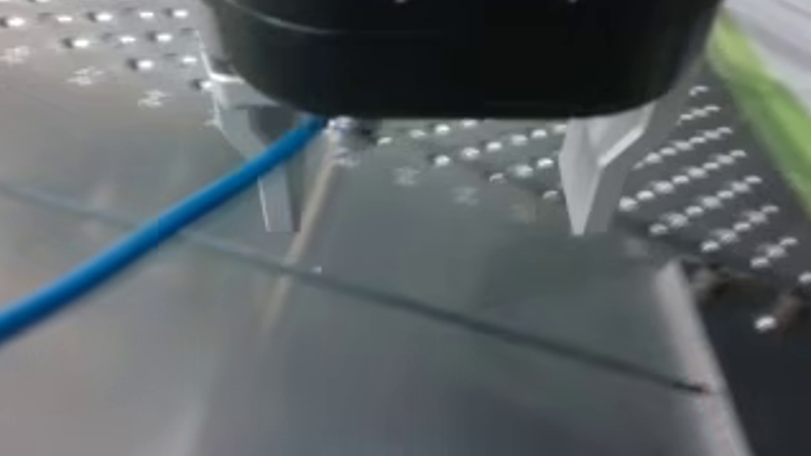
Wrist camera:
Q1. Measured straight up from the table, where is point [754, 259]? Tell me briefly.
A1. Measured up from the table, point [754, 259] is at 0.000 meters.

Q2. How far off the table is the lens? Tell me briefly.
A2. The camera is 0.130 meters above the table.

